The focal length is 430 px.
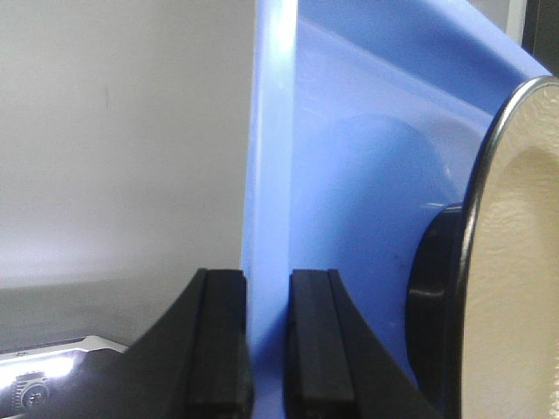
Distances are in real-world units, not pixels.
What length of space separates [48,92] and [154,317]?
2.053 ft

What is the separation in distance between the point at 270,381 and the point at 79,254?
1074 mm

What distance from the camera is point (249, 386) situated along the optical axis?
0.285ft

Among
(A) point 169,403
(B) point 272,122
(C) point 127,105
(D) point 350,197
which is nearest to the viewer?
(A) point 169,403

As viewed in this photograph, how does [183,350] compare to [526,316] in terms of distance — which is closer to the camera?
[183,350]

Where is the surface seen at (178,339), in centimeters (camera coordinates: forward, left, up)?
(8.1, 1.7, -2.8)

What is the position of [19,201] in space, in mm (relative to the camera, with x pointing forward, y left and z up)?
(999, 573, -24)

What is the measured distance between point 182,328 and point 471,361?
6.78 inches

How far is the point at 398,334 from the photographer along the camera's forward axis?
21.8 centimetres

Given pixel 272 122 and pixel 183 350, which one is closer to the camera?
pixel 183 350

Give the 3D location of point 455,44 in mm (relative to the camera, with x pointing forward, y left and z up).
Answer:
(203, -87, 68)

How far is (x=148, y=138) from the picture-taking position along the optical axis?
1032mm

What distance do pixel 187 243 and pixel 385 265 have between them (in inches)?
41.69

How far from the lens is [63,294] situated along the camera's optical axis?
1.064 metres

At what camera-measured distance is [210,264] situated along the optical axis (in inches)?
49.23

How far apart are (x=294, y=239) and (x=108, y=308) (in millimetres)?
1077

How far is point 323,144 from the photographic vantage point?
19.4cm

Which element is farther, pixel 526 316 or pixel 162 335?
pixel 526 316

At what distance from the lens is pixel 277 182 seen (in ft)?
0.386

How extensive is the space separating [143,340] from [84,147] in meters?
1.059

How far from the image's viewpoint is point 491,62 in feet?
0.716

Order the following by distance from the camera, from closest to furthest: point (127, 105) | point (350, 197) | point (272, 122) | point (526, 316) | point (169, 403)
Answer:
point (169, 403), point (272, 122), point (350, 197), point (526, 316), point (127, 105)

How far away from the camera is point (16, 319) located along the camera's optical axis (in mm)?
1016
